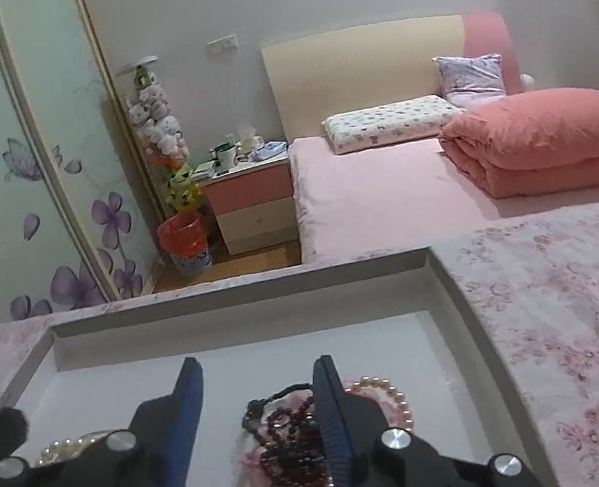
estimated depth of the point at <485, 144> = 1.02m
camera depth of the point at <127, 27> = 1.81m
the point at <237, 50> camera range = 1.92m
